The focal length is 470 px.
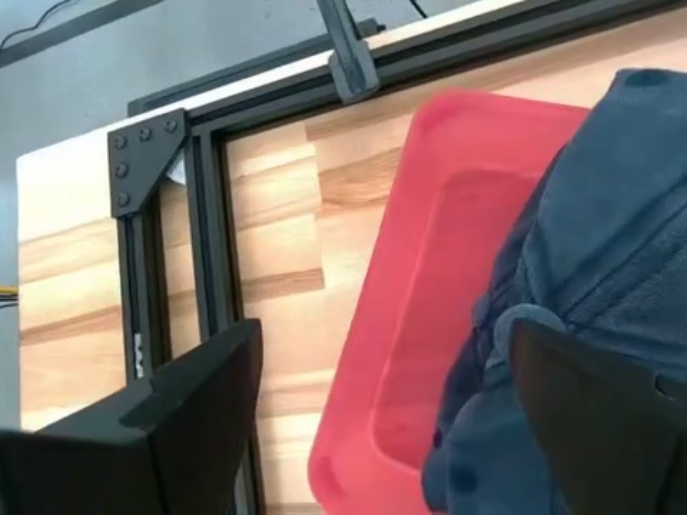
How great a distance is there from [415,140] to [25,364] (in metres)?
0.321

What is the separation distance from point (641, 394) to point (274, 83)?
0.266 m

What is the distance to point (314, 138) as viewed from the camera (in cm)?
28.9

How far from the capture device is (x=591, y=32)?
24.8 cm

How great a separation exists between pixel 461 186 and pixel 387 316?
7.0 centimetres

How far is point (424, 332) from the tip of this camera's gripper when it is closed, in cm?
12.7

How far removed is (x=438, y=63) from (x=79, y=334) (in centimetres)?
28.9

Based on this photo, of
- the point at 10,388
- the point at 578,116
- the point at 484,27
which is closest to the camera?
the point at 578,116

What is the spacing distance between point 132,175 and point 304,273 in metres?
0.133

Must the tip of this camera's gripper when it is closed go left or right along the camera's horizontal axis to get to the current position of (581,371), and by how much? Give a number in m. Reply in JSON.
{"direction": "right", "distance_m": 0.030}

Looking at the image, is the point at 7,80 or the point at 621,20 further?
the point at 7,80

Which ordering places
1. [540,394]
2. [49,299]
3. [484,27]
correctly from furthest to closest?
[49,299] > [484,27] > [540,394]

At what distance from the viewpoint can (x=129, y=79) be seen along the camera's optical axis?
1.461 meters

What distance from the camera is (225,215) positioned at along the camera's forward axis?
295 mm

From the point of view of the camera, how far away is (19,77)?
161.8cm

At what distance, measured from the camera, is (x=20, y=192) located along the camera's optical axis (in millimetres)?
361

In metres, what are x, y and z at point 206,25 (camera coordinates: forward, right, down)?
(1.402, -0.413, -0.703)

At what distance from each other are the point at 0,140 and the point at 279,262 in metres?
1.787

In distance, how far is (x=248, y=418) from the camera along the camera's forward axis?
3.75 inches

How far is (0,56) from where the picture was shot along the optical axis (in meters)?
1.659

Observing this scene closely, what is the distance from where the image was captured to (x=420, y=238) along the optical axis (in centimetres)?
20.5

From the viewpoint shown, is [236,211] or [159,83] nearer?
[236,211]

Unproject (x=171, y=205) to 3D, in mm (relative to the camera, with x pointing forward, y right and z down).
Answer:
(312, -116, -35)

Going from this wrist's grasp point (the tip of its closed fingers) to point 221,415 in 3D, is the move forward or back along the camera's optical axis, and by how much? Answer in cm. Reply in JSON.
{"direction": "back", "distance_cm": 2.9}

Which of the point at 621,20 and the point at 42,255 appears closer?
the point at 621,20

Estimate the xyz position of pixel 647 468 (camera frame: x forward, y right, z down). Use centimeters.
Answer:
(6.5, 4.3, 3.0)

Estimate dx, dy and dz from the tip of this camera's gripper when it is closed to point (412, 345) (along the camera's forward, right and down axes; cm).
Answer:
(11.6, 2.3, 2.3)
